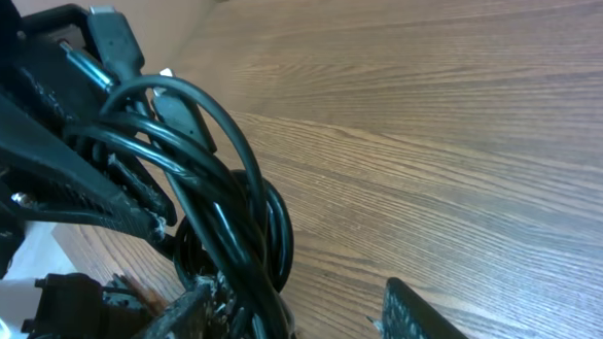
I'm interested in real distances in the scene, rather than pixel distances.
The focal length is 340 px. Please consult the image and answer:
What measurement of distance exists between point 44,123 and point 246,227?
0.289ft

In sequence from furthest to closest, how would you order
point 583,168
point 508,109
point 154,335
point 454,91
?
1. point 454,91
2. point 508,109
3. point 583,168
4. point 154,335

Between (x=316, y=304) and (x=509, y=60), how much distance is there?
14.97 inches

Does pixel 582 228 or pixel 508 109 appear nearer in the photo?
pixel 582 228

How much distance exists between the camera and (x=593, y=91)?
33.9 cm

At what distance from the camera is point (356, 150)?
0.463m

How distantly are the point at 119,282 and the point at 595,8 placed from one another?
2.560 feet

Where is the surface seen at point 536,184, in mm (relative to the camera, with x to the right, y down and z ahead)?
(233, 15, 323)

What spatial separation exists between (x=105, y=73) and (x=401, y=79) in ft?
1.431

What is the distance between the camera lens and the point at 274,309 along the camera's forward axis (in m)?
0.103

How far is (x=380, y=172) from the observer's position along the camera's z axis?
0.426m

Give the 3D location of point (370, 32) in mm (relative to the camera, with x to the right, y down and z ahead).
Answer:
(121, -238, 578)

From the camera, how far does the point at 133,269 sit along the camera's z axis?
1.946 feet

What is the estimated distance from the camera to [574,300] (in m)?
0.266

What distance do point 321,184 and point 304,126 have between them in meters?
0.124

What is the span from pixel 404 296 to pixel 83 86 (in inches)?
5.22

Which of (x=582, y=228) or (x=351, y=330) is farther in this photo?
(x=351, y=330)

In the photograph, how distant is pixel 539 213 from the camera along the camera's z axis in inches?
12.19

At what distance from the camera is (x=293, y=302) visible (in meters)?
0.399

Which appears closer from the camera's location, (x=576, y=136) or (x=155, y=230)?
(x=155, y=230)

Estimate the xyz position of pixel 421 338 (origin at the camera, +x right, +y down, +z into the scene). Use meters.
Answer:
(0.024, 0.033, 0.065)

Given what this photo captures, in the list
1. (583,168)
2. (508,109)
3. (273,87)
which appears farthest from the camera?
(273,87)

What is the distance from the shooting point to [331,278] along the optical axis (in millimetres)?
388
